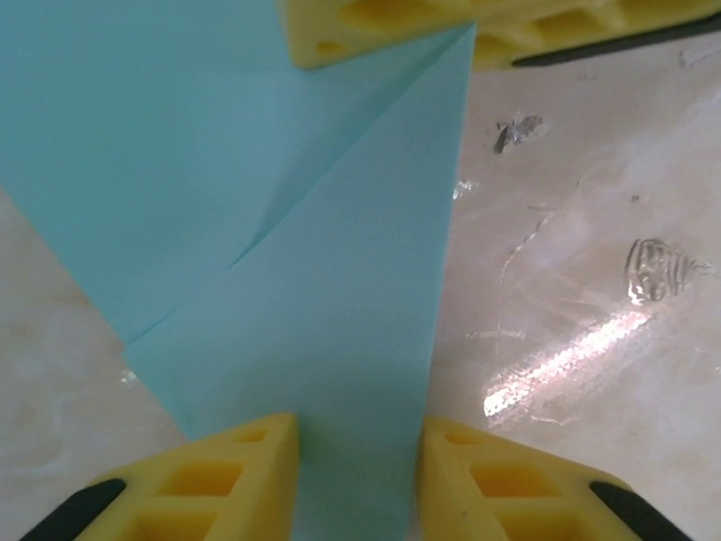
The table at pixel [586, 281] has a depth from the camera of 98mm.
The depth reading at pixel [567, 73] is 95mm.
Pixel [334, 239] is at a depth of 95mm.
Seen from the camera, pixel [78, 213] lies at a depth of 95mm.
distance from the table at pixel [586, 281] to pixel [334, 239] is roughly 56mm
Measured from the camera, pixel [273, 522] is 71mm away.
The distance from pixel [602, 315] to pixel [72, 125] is 122mm.
